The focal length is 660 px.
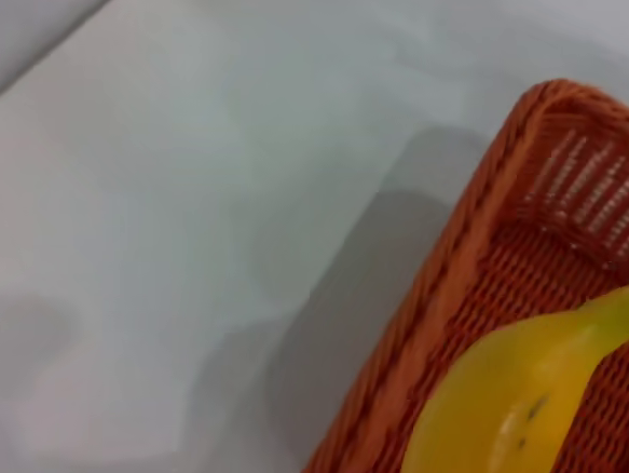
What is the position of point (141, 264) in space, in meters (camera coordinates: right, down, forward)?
(-0.097, 0.016, 0.370)

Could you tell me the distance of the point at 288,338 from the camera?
1.216 ft

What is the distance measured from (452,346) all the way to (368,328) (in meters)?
0.048

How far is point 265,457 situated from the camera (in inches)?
13.52

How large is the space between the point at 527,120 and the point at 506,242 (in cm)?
9.2

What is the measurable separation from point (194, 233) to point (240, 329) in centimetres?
6.2

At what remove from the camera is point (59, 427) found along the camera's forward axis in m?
0.333

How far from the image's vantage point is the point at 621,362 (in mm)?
384

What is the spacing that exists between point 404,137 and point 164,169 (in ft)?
0.515

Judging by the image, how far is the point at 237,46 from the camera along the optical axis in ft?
1.425

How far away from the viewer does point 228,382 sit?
13.98 inches

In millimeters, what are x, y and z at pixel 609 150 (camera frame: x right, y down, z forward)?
(160, -47, 364)

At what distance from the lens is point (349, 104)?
17.19 inches

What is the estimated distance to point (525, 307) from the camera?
390mm
